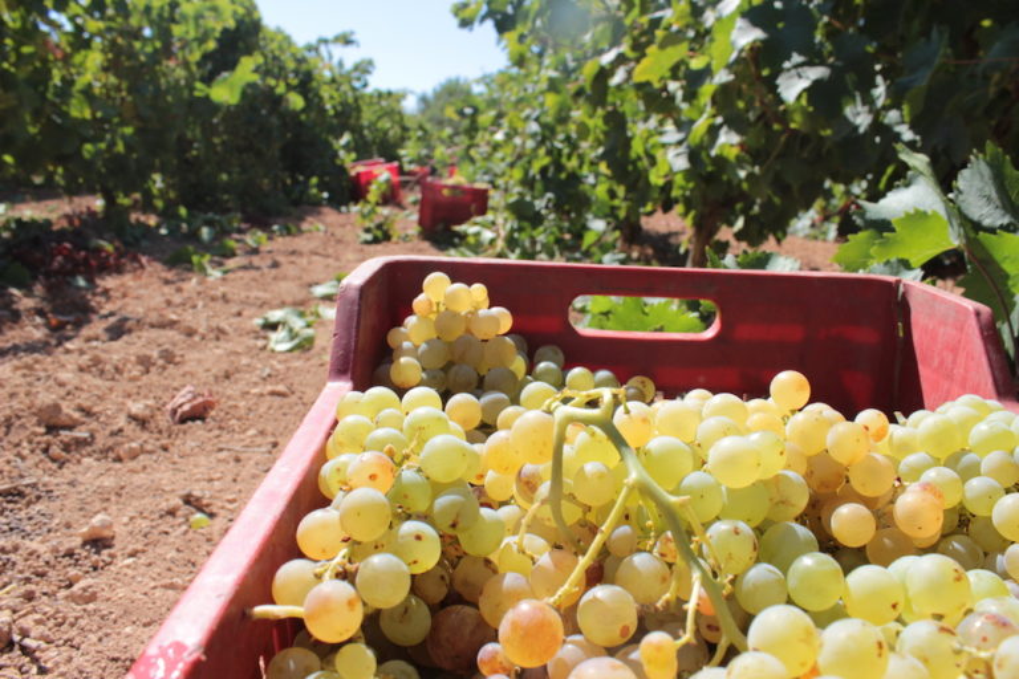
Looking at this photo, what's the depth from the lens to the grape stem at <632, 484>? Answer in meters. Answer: 0.260 m.
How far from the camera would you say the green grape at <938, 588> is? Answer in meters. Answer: 0.259 m.
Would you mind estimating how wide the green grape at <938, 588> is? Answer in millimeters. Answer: 17 mm.
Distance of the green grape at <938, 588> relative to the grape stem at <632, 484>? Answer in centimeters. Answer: 7.8 cm.
